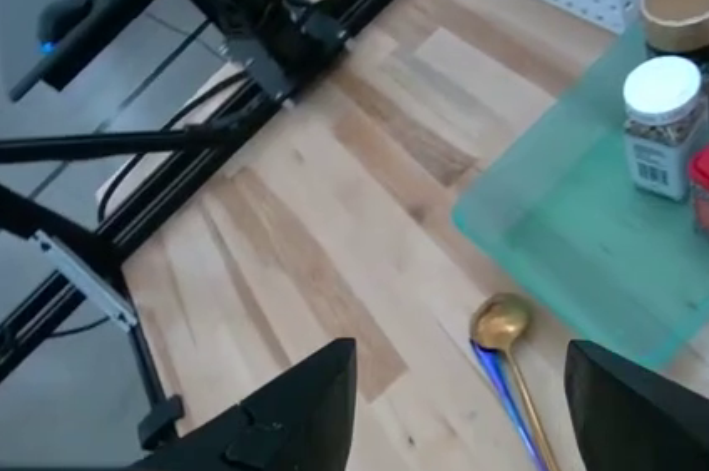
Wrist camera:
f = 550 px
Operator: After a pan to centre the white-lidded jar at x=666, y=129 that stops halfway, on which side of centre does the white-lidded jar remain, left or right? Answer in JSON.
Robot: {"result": "right"}
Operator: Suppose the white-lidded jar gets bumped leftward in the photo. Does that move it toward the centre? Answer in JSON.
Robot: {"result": "yes"}
